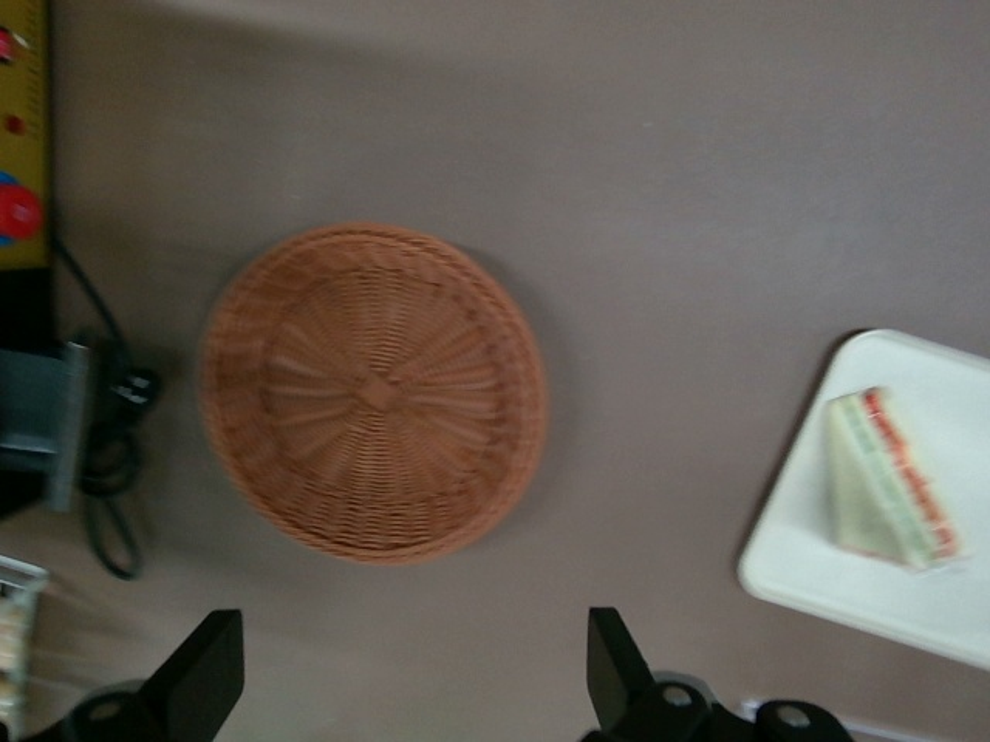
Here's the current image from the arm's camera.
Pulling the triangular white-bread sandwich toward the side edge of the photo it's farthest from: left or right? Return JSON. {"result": "left"}
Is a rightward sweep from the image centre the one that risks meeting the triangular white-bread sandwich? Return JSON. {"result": "yes"}
